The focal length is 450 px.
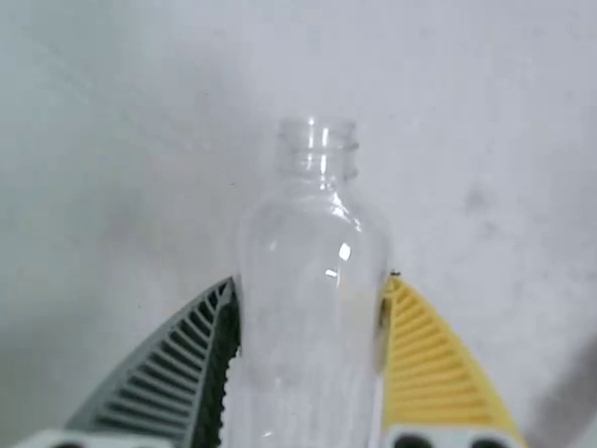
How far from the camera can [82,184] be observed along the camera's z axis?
0.195 metres

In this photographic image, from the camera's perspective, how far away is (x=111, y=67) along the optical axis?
0.676 feet

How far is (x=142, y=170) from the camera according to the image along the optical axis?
0.199 metres

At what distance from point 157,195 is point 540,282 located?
17.2cm

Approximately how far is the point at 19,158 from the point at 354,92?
151 millimetres

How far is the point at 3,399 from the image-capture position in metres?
0.176

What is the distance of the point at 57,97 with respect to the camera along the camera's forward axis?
0.202 meters

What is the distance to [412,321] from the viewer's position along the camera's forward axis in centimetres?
11.3

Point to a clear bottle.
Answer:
(311, 280)

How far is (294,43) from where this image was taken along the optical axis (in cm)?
21.5

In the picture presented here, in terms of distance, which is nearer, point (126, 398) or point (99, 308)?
point (126, 398)

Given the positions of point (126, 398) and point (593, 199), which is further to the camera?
point (593, 199)

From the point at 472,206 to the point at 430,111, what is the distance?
0.158 feet

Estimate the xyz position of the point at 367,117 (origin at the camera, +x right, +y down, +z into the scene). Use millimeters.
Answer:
(32, -49, 211)

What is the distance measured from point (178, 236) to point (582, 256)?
179 millimetres

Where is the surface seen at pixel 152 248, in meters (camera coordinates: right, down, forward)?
(-0.062, 0.011, 0.193)

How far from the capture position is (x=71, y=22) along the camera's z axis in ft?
0.684
